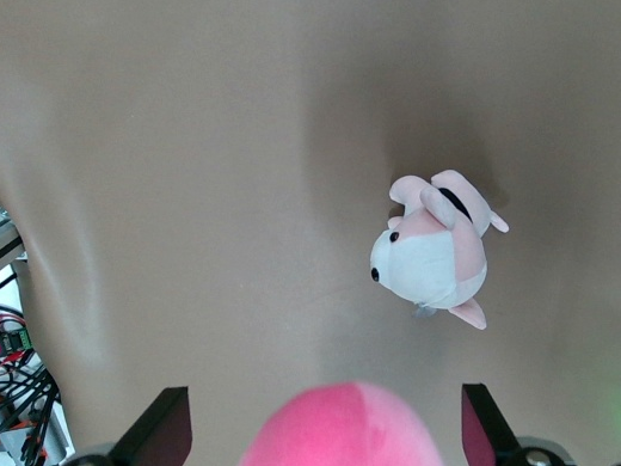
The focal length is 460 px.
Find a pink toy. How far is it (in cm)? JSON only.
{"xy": [346, 446], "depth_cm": 21.1}
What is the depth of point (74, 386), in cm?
69.6
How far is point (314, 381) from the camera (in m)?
0.688
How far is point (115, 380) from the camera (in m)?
0.689
